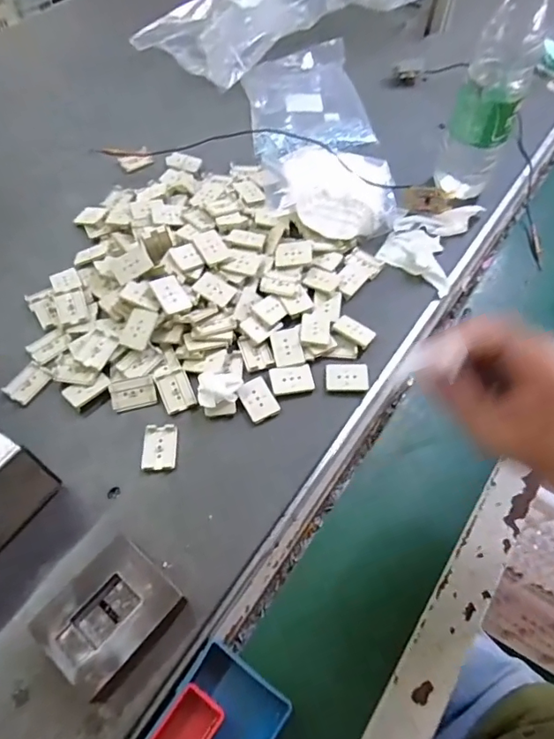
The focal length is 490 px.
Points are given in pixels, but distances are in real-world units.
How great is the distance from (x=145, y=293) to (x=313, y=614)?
0.344 meters

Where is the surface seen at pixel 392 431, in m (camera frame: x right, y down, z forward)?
(0.113, 0.061, 0.484)

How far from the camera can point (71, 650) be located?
0.317m

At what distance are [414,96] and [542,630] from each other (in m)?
0.889

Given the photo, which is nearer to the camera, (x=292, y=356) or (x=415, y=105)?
(x=292, y=356)

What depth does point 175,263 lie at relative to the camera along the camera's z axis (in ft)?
1.564

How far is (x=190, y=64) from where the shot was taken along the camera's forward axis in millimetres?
682

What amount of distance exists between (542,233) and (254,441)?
0.451 metres

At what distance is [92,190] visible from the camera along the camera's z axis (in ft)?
1.921

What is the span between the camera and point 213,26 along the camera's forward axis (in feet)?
2.252

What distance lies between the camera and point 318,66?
70.1 cm

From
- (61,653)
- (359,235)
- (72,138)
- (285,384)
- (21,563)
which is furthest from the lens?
(72,138)

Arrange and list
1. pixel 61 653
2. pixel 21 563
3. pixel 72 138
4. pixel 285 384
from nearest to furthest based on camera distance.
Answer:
pixel 61 653
pixel 21 563
pixel 285 384
pixel 72 138

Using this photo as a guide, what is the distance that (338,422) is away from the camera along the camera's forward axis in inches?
17.12

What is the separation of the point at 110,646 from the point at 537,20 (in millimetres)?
600

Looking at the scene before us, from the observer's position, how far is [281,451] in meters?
0.421

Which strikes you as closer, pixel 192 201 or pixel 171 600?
pixel 171 600

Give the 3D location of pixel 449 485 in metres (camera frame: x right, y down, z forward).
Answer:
(0.162, 0.109, 0.463)

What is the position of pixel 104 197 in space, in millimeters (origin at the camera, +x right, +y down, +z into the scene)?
(-201, -199, 573)

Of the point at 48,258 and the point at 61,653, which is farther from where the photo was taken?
the point at 48,258

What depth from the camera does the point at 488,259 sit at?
0.582m

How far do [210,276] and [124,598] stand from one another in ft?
0.958

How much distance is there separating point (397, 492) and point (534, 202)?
16.87 inches
